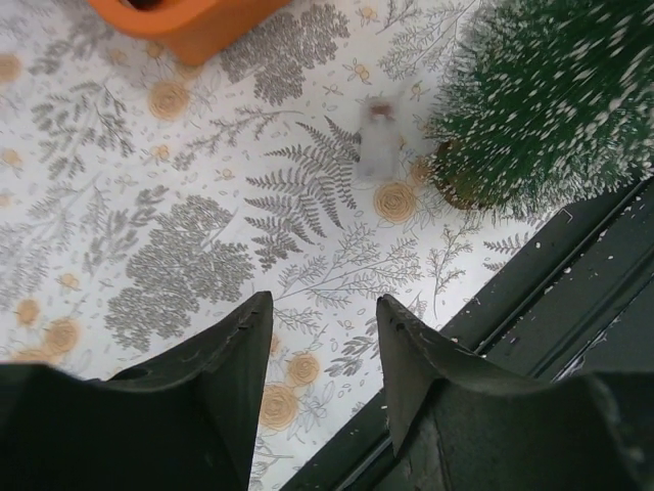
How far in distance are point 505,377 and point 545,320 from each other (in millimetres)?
339

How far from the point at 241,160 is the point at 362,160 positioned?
11.4 centimetres

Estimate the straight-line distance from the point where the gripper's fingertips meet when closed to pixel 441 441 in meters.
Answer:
0.086

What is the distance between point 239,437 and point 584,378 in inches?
3.20

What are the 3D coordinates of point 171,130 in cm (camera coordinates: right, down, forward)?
(-15.0, -11.3, 37.8)

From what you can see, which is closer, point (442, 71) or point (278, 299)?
point (278, 299)

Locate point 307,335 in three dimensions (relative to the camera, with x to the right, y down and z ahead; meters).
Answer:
(-0.019, 0.077, 0.360)

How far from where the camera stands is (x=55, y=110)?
1.240ft

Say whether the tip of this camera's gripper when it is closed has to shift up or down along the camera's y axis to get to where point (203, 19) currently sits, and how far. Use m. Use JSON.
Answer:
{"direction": "up", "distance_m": 0.185}

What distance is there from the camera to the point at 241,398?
96mm

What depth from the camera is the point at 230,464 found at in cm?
8.6

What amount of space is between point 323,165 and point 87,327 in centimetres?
26.2

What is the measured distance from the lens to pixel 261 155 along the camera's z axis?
37.7 cm

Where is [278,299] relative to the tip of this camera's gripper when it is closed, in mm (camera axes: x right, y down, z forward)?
(-44, 26, 214)

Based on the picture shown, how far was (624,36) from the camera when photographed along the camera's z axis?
0.156 m

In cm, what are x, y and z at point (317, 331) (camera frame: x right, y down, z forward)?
(-1.0, 7.5, 36.1)

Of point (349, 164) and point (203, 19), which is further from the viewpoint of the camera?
point (349, 164)

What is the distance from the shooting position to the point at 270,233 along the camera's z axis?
1.211 ft

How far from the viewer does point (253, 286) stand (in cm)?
36.4

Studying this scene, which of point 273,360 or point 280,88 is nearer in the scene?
point 273,360

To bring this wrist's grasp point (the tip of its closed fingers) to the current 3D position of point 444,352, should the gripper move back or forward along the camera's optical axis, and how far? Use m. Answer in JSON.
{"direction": "back", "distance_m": 0.061}

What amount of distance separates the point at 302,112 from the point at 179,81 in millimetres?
124

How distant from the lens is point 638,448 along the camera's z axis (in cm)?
3.0

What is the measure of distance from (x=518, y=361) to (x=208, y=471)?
1.158 feet

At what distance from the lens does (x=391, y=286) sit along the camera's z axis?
0.366 m
